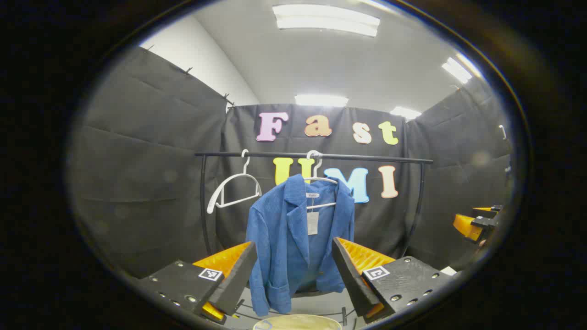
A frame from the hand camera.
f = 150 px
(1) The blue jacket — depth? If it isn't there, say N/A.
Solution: By my estimate, the blue jacket is 0.372 meters from the camera.
